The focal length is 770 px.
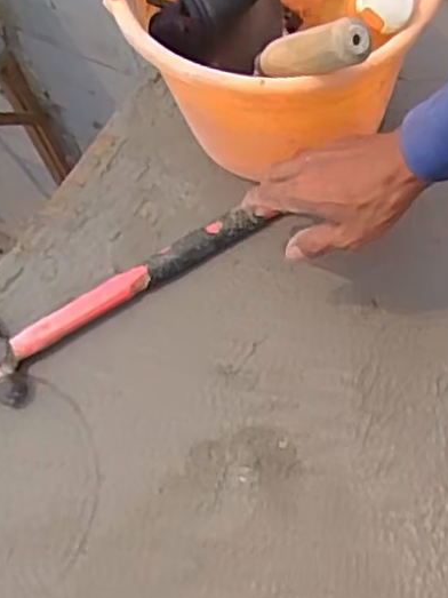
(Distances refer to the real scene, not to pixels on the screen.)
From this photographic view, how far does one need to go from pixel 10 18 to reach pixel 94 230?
1864 millimetres

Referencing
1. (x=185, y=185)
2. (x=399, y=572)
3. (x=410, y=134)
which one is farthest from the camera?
(x=185, y=185)

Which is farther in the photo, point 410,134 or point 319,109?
point 319,109

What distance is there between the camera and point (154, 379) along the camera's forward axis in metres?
0.70

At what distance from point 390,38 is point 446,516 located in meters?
0.38

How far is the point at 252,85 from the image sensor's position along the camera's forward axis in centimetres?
57.9

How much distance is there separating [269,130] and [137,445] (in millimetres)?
282

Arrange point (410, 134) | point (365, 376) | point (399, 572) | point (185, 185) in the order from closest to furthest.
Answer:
1. point (410, 134)
2. point (399, 572)
3. point (365, 376)
4. point (185, 185)

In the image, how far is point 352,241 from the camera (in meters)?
0.58

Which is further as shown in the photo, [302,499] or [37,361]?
[37,361]

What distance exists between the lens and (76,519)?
0.66 meters

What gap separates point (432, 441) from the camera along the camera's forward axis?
64.1cm

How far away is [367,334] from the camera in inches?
27.04

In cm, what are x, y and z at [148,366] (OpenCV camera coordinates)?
(-6.4, 5.6, 70.8)

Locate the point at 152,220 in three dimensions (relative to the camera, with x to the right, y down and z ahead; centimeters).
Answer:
(-6.9, -7.9, 76.9)

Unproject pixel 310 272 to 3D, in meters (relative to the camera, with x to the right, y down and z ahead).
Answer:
(0.082, -0.025, 0.727)

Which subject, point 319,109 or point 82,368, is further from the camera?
point 82,368

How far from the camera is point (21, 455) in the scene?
68.6 cm

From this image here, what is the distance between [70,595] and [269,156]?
0.39 meters

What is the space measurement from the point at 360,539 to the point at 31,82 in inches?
91.50

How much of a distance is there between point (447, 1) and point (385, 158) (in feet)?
1.29

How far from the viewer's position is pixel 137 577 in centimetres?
63.1

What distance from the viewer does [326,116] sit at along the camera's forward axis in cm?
63.0
